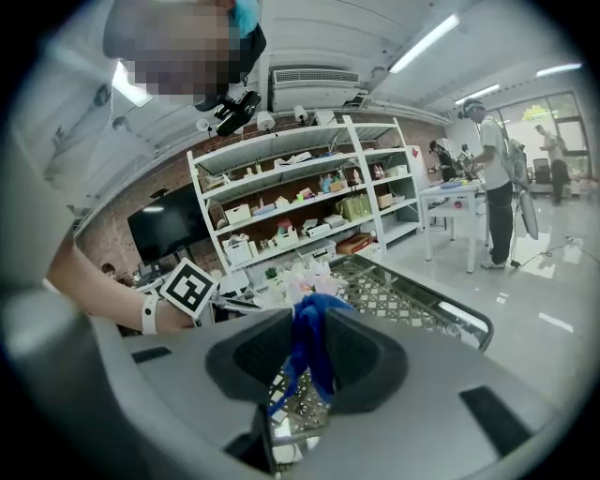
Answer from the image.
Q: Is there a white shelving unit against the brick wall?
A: Yes, a white shelving unit stands against the brick wall.
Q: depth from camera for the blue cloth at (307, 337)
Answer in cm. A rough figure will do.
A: 10 centimeters.
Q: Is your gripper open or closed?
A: My gripper is closed around something blue.
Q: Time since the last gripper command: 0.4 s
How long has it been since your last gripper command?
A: It has been 0.4 seconds since my last gripper command.
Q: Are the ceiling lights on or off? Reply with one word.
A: On
